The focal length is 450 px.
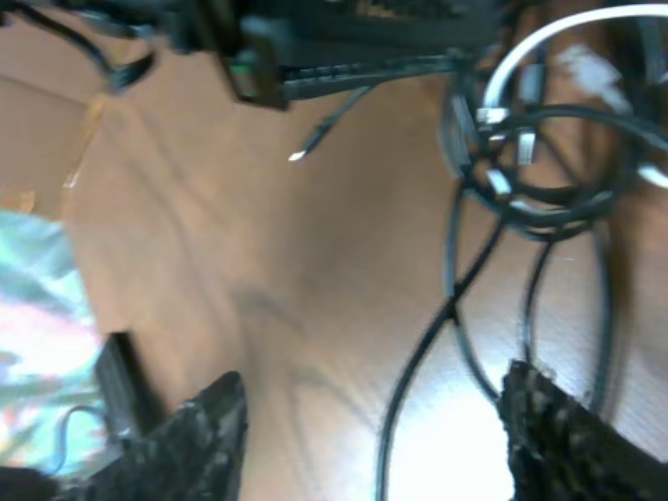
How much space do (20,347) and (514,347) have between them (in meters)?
1.001

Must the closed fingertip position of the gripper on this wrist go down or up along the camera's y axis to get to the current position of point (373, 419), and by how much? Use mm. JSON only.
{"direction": "down", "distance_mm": 76}

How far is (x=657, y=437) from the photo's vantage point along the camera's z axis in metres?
0.188

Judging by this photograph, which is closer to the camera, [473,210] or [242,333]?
[473,210]

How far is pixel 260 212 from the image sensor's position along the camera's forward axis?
0.409 metres

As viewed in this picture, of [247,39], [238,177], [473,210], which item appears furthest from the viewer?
[238,177]

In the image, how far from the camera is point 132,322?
54.9 centimetres

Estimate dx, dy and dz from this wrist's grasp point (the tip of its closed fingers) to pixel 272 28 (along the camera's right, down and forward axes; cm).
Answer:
(-2.5, -10.4, 4.6)

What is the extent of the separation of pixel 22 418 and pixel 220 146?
3.011 ft

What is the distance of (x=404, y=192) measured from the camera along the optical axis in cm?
30.3

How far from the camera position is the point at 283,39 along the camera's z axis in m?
0.143

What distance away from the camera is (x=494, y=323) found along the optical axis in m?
0.247

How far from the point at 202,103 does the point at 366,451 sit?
402 millimetres

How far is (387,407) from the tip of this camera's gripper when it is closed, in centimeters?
20.6

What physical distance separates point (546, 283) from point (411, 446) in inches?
5.03

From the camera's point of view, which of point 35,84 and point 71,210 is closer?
point 35,84

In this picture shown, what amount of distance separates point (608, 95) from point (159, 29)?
0.211 meters

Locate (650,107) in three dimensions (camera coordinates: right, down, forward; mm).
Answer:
(153, -69, 207)

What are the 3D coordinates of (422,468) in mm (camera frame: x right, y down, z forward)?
(53, 130, 265)

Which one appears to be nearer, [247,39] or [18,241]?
[247,39]

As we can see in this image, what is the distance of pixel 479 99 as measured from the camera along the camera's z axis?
7.36 inches

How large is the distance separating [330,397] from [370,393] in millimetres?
37

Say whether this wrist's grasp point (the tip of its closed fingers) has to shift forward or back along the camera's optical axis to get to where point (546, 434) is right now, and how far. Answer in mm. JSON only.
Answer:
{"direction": "back", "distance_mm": 24}

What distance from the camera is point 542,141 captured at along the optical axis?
243 millimetres

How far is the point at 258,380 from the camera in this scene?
14.92 inches

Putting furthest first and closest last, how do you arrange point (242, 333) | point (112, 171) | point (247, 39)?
point (112, 171) → point (242, 333) → point (247, 39)

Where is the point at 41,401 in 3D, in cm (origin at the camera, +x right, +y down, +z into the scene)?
(-63.8, 33.0, 102.3)
